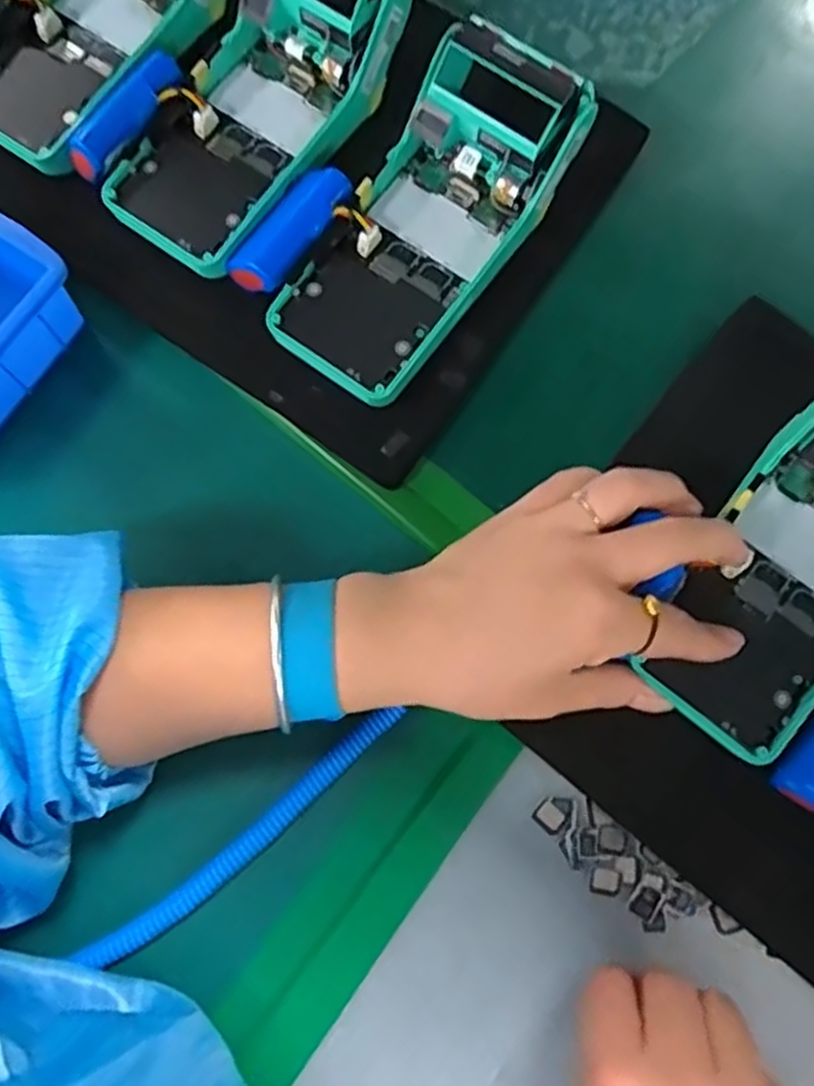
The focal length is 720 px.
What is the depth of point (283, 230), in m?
0.342
